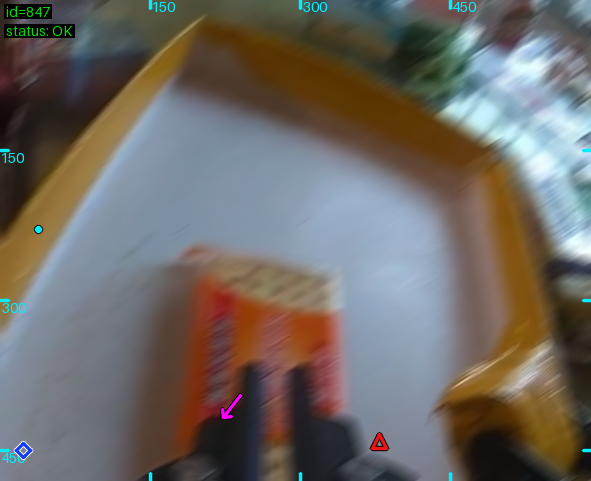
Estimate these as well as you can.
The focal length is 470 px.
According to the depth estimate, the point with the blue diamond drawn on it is 124 millimeters from the camera.
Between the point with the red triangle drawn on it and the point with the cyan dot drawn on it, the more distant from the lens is the point with the red triangle drawn on it.
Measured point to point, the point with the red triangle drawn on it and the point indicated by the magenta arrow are 106 millimeters apart.
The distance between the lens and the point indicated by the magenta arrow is 97 millimeters.
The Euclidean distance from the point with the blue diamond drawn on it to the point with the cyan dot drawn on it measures 77 millimeters.
